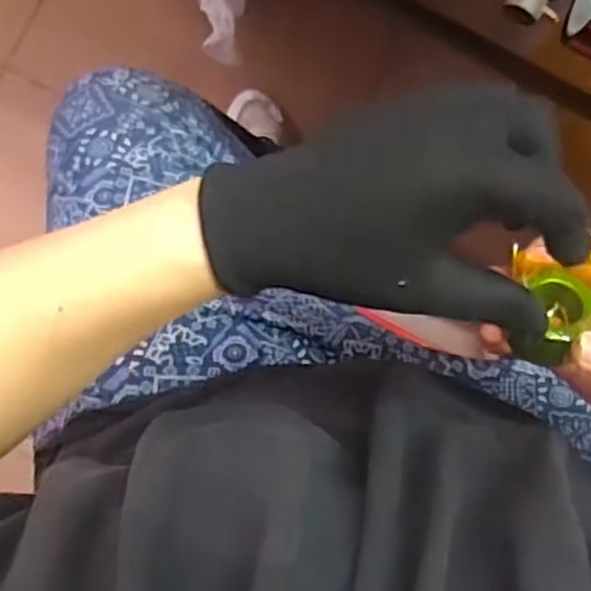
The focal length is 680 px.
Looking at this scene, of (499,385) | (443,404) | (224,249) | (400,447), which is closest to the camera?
(224,249)

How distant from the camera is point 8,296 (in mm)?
290

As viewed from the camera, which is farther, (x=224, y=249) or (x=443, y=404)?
(x=443, y=404)

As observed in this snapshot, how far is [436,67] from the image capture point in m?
1.049

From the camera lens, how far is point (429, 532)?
0.252m

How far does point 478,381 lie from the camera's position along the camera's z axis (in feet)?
1.644

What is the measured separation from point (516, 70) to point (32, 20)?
0.725 m

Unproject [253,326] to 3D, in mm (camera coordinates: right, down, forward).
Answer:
(-27, 22, 481)

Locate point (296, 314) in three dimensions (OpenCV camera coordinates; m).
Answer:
(0.003, 0.014, 0.492)

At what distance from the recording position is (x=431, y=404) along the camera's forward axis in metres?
0.370

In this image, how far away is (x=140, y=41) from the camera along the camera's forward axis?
3.569ft

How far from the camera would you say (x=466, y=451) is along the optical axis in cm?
32.4

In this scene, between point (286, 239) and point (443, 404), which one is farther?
point (443, 404)

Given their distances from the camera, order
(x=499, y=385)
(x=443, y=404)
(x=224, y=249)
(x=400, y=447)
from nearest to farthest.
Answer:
(x=224, y=249)
(x=400, y=447)
(x=443, y=404)
(x=499, y=385)

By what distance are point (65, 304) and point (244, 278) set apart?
6.9cm

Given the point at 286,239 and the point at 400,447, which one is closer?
the point at 286,239

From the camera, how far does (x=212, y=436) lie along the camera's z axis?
0.277 meters

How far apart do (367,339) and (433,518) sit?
249 millimetres

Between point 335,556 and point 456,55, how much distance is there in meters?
0.954

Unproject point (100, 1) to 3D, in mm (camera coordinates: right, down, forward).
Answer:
(-284, -439, 1070)

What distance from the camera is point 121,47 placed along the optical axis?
3.571 ft

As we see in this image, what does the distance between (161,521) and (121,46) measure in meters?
0.994

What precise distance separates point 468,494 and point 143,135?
0.377m
